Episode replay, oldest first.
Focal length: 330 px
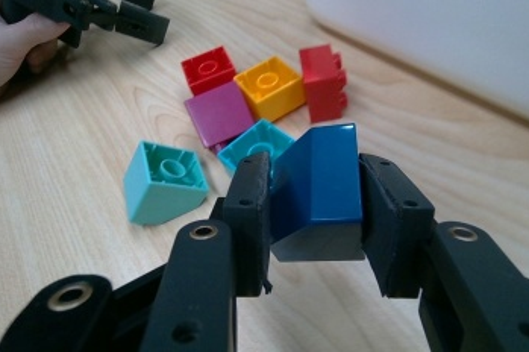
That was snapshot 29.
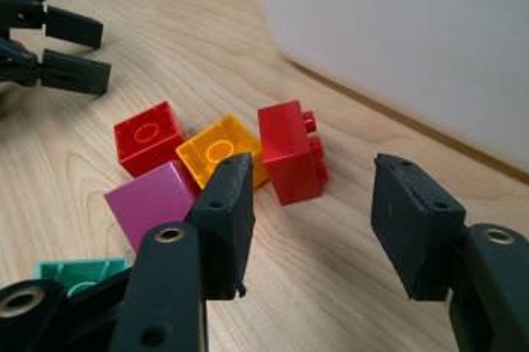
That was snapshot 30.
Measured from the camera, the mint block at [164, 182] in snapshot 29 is 15.5 cm away.
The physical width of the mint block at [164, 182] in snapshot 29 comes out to 4.4 cm.
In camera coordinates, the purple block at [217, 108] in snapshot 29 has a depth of 18.3 cm.
